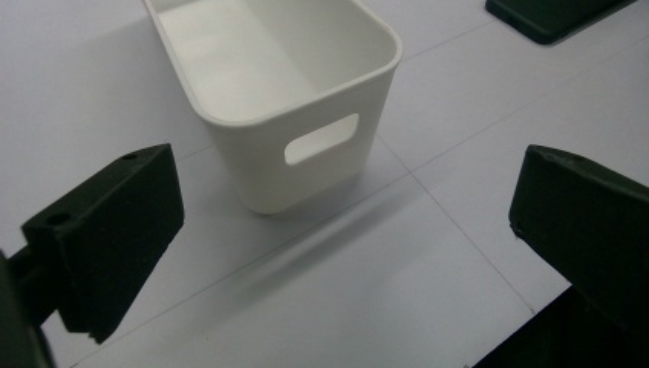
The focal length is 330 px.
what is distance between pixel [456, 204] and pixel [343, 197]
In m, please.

0.074 meters

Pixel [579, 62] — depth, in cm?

28.6 centimeters

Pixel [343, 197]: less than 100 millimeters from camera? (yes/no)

no

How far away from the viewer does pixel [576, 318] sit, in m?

0.178 meters

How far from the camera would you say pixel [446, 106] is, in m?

0.259 meters

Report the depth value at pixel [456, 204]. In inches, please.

8.5 inches

